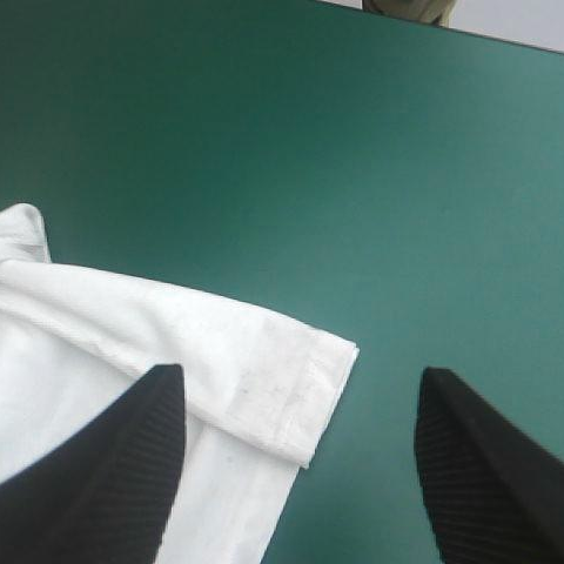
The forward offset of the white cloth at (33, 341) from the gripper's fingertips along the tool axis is 0.192 m.
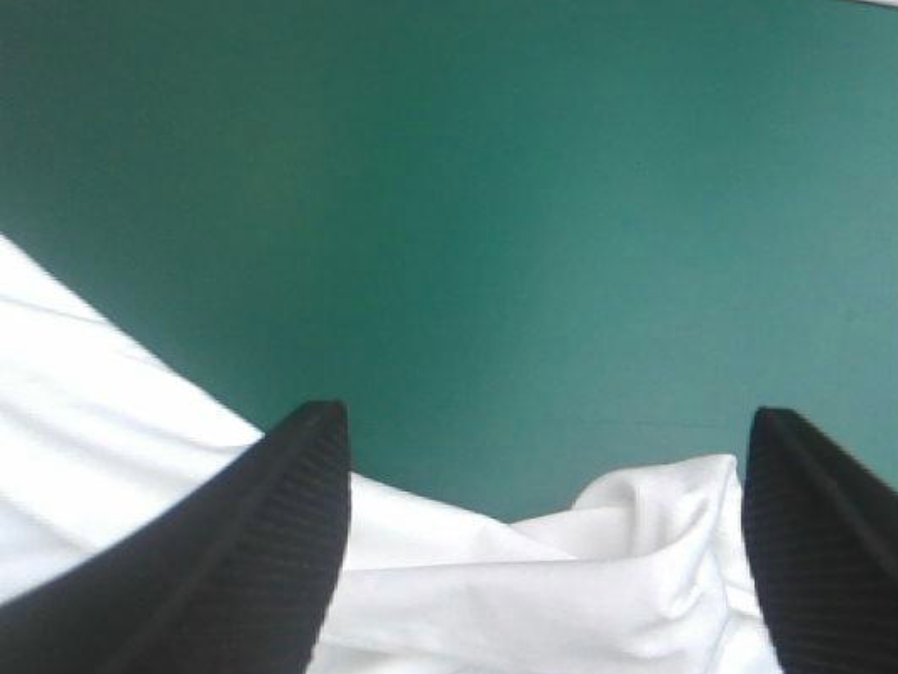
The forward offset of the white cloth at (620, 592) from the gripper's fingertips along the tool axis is 0.097 m.
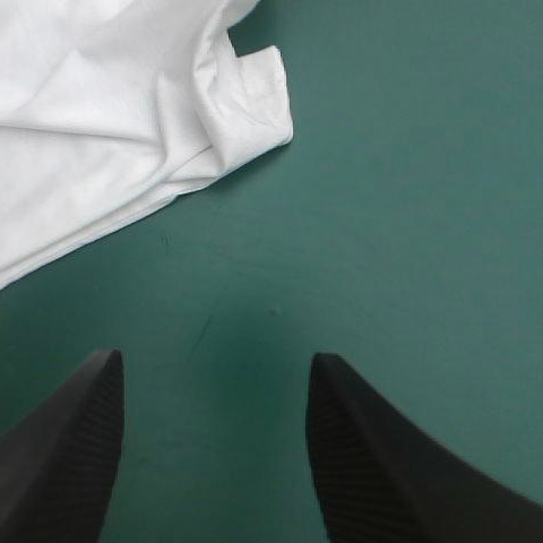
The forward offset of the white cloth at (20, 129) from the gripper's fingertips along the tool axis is 0.243 m.
